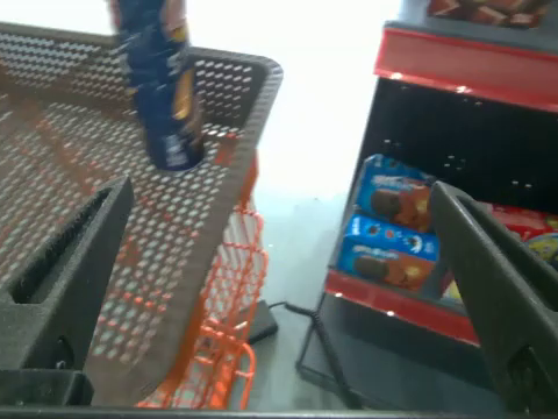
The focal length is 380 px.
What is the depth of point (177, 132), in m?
0.344
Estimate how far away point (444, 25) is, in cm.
30.9
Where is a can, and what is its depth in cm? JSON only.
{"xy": [148, 19], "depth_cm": 26.3}
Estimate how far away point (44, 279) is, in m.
0.089
